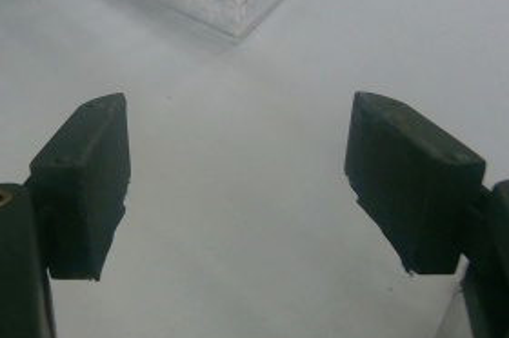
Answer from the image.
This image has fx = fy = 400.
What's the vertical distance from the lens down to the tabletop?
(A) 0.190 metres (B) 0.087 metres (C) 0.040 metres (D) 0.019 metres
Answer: A
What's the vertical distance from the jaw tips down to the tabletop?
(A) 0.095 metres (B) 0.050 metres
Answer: A
